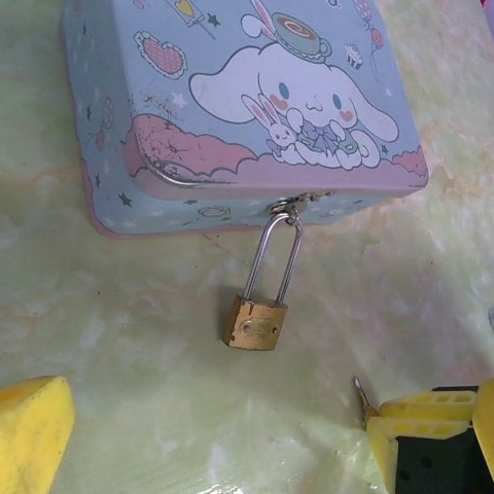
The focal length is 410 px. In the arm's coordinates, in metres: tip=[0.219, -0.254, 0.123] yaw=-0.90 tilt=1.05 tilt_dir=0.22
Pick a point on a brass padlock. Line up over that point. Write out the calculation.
Brass padlock: at (257, 321)
Spot straight below the gripper: (122, 388)
Offset right in the picture ≈ 0.058 m
Offset up in the picture ≈ 0.034 m
Picture right, in the arm's axes = (cos(yaw), sin(yaw)) = (cos(-0.90), sin(-0.90)) = (0.622, -0.783)
Picture up, in the arm's axes = (-sin(yaw), cos(yaw)) = (0.783, 0.622)
Move = offset right * picture right + offset up * picture up = 0.058 * (0.622, -0.783) + 0.034 * (0.783, 0.622) = (0.063, -0.024) m
New position = tip + move = (0.219, -0.254) + (0.063, -0.024) = (0.282, -0.278) m
Distance to move = sqrt(0.063^2 + (-0.024)^2) = 0.067 m
Lined up to begin with (within 0.02 m)? 0.067 >= 0.02, so no
